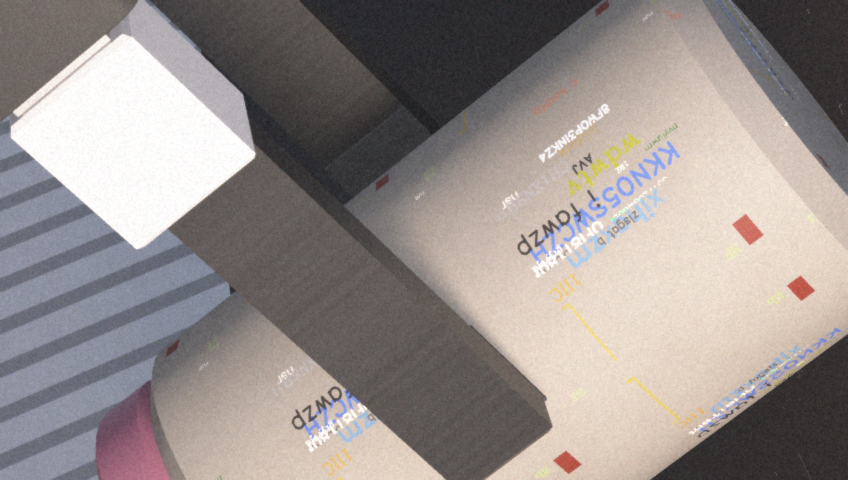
I need the actual distance from pixel 663,86 to pixel 532,181, not the on-screen one. Tell me briefly. Roughly 3.0 cm in a straight line.
distance from pixel 709,447 to pixel 675,5? Tell me briefly. 28.0 cm
What's the depth of pixel 532,181 in this frame? Answer in a sentence. It's 51.1 cm away.
am i right that pixel 15,204 is further from camera than pixel 381,294
(yes/no) yes
What is the distance between the camera and pixel 189,320? Answer in a sentence. It's roughly 223.1 cm from the lens.
In the actual world, pixel 381,294 is how far from pixel 189,320? Answer in a sentence. The distance is about 176.1 cm.
